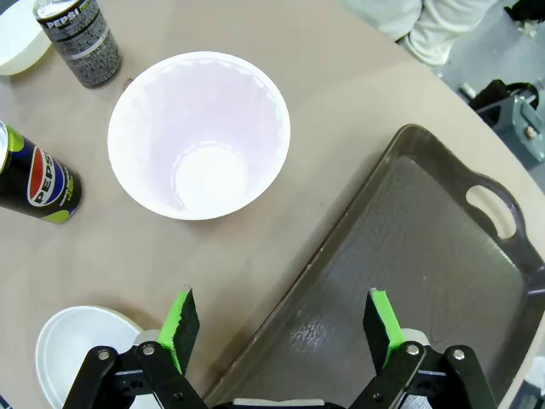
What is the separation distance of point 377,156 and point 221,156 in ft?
0.474

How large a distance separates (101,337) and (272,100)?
8.76 inches

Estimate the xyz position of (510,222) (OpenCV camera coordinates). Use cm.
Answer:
(27.4, 1.3, 29.0)

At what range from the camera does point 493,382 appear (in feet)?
0.831

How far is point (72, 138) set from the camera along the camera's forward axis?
0.801 ft

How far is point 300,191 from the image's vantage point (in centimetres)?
26.4

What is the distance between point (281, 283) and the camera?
249mm

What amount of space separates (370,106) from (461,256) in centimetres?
17.9

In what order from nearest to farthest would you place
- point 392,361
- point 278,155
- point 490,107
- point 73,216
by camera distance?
1. point 392,361
2. point 278,155
3. point 73,216
4. point 490,107

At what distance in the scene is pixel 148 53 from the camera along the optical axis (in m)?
0.268

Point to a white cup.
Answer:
[198, 133]

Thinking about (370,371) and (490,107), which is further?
(490,107)

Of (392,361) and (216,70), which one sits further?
(216,70)

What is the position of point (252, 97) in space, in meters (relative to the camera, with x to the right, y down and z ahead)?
(-0.015, -0.069, 0.177)

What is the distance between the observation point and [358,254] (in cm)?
26.0

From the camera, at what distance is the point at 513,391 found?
0.260m

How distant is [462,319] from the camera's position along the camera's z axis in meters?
0.264

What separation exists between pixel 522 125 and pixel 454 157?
1.298m
